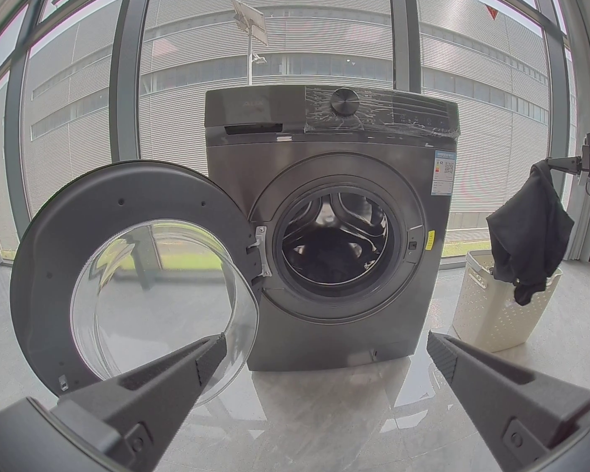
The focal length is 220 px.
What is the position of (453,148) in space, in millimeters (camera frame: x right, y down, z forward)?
(375, -210, 411)

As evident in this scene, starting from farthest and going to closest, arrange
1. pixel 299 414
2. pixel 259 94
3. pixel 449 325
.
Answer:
1. pixel 449 325
2. pixel 299 414
3. pixel 259 94

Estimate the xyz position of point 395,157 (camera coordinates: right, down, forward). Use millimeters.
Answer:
(217, -172, 422)

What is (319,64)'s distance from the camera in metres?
0.873

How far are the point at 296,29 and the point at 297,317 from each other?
4.173 ft

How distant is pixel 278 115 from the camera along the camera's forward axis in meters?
0.393

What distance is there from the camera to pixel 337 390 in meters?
0.593

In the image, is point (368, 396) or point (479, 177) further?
point (479, 177)

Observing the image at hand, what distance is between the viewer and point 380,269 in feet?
1.839

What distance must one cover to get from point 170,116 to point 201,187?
1002mm

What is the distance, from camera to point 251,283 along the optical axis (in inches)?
18.10

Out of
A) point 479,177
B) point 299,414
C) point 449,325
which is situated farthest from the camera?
point 479,177

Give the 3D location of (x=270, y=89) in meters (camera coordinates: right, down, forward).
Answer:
(-0.056, -0.293, 0.385)

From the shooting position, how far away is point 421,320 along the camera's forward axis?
0.594 meters

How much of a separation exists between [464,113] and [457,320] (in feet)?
3.628

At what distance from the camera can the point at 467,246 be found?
4.030ft

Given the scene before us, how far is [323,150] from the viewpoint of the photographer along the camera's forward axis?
42.3 cm

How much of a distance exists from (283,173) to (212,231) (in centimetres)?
18.9

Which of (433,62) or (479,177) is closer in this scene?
(433,62)

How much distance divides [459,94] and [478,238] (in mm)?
978

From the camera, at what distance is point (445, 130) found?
0.390 metres

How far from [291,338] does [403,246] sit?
40.8 centimetres
